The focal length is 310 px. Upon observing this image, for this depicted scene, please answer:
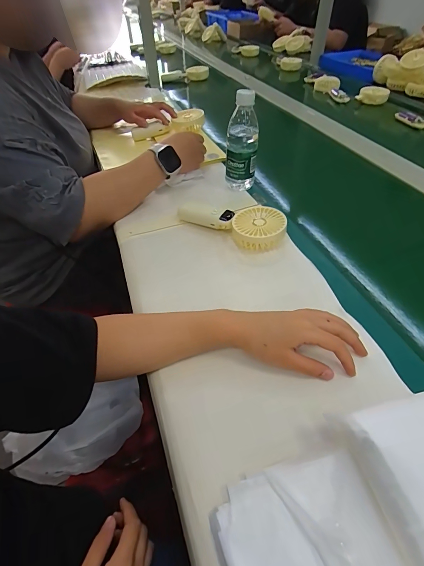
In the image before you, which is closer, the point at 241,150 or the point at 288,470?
the point at 288,470

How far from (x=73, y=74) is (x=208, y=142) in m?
1.045

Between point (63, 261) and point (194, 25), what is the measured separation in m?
2.065

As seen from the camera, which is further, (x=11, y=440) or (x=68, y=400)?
(x=11, y=440)

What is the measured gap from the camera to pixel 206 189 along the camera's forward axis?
661mm

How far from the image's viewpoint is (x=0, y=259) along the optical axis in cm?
69.7

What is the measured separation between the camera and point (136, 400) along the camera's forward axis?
0.555 meters

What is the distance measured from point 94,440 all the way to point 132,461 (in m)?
0.120

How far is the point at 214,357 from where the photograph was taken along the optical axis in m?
0.385

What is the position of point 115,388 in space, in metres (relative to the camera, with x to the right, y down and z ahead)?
(-0.178, 0.195, 0.591)

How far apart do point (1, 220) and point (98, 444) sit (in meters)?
0.469

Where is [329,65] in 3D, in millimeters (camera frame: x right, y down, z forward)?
(511, -942, 1343)

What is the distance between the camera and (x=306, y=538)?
0.799ft

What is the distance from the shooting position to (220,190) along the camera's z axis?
651 mm

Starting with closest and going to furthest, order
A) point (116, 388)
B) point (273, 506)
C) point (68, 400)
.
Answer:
1. point (273, 506)
2. point (68, 400)
3. point (116, 388)

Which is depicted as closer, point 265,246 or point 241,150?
point 265,246

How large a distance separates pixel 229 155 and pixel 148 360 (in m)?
0.426

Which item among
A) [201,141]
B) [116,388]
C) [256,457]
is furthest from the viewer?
[201,141]

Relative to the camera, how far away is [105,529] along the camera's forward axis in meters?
0.352

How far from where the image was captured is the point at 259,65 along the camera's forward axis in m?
1.781

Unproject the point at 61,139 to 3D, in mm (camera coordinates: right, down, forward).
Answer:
(-300, -285, 626)

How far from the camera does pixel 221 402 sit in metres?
0.356

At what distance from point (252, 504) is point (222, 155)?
0.679 meters
